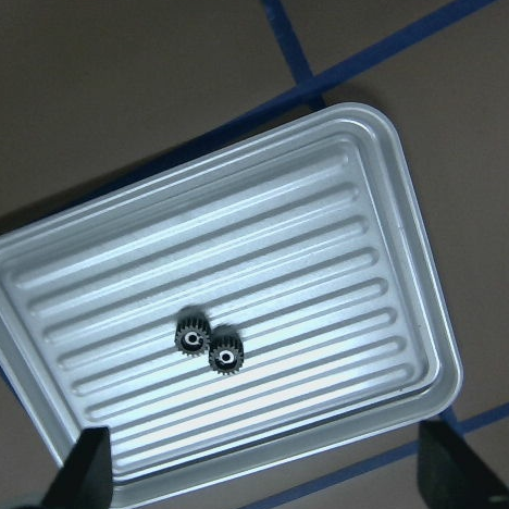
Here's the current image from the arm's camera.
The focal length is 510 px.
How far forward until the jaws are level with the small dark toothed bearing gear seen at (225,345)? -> approximately 13.9 cm
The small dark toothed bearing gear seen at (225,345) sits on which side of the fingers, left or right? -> left
